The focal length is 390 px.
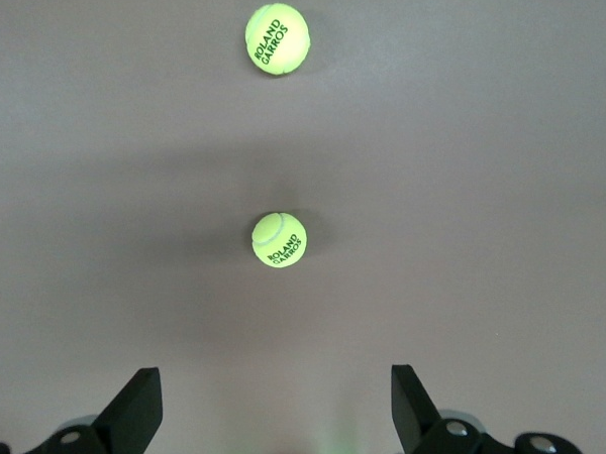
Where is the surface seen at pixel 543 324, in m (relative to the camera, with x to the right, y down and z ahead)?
(0.347, 0.141, 0.558)

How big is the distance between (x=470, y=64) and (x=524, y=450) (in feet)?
1.49

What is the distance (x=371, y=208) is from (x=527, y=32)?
266 millimetres

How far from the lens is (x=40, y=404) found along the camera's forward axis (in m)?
0.60

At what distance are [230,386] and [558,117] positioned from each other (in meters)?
0.57

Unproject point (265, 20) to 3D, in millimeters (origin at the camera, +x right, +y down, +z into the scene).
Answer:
(-37, -205, 387)

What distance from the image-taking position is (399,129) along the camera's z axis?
0.47 m

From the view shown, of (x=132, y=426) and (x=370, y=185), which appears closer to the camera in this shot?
(x=132, y=426)

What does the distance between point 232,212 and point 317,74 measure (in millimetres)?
199

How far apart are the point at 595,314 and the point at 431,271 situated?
0.827 feet

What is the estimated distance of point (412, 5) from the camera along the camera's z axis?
17.05 inches

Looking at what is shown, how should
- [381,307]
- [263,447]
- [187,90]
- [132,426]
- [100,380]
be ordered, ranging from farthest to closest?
1. [263,447]
2. [100,380]
3. [381,307]
4. [187,90]
5. [132,426]

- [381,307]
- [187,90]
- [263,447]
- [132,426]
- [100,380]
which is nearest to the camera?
[132,426]

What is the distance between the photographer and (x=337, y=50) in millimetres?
448

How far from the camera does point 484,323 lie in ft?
1.83

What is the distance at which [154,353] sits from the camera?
570 mm

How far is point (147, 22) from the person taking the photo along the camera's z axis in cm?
43.7

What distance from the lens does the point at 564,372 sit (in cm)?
58.4

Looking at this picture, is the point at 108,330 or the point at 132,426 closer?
the point at 132,426

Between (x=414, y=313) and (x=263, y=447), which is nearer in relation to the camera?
(x=414, y=313)

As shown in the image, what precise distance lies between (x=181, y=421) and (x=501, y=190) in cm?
58.1

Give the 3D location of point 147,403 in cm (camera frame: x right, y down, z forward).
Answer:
(-5.5, 6.2, 13.6)

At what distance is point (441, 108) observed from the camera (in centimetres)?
46.7
